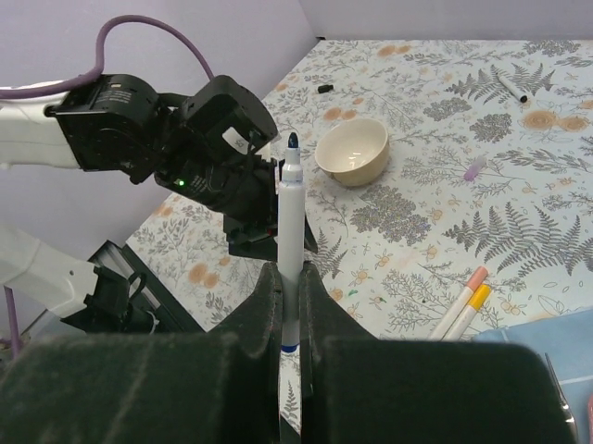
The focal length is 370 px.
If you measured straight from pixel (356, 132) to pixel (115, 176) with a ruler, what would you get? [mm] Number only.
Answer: 519
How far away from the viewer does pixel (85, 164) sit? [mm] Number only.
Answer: 311
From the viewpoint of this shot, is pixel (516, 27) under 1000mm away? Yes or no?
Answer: Yes.
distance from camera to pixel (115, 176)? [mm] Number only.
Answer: 773
